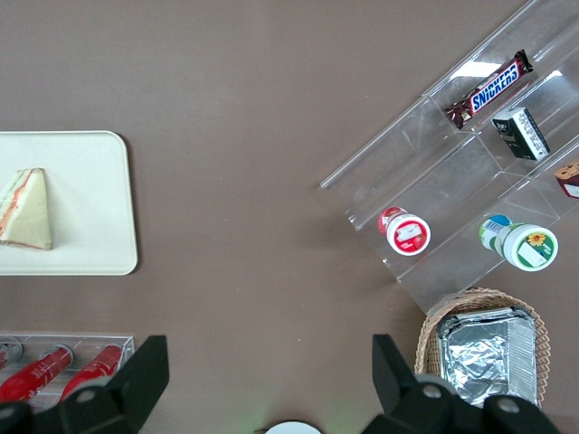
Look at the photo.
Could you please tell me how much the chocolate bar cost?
I can't tell from the photo.
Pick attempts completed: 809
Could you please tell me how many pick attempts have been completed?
809 pick attempts have been completed.
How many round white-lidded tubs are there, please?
Two tubs.
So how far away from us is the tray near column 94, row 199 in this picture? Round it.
63 centimeters
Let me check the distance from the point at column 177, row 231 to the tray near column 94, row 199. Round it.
15 centimeters
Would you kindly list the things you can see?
I can see a sandwich on a white tray, red drink containers in a clear bin, a chocolate bar, small boxes and lidded tubs in a clear organiser, and a foil-wrapped item in a wicker basket.
